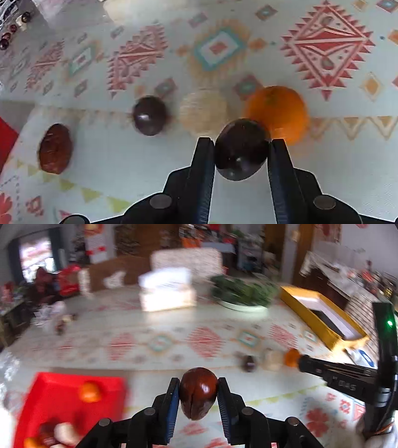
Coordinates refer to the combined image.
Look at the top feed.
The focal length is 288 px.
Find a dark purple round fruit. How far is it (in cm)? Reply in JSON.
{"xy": [241, 155], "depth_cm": 11.3}
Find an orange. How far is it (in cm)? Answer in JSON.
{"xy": [280, 111], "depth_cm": 14.9}
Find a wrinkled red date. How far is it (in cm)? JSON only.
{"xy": [54, 147], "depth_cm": 19.2}
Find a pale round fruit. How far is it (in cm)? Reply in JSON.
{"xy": [202, 114], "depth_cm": 16.9}
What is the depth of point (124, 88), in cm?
24.8
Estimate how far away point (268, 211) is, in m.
0.140
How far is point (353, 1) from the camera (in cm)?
23.8
